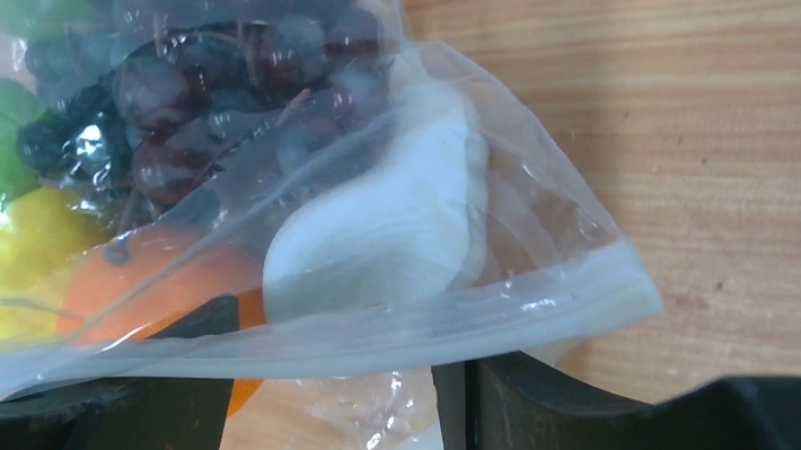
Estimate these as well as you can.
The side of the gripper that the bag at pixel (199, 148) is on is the left.
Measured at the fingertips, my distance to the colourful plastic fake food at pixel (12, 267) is 0.12 meters.
